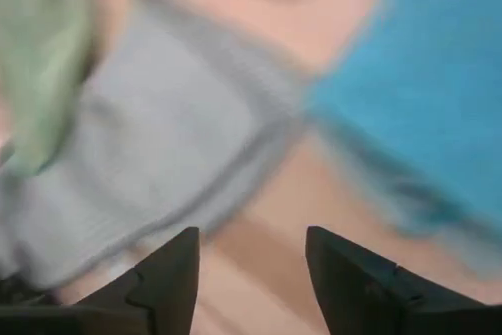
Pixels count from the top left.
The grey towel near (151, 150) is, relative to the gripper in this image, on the left.
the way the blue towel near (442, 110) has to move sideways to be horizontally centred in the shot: left.
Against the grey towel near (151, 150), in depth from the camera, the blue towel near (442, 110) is closer.
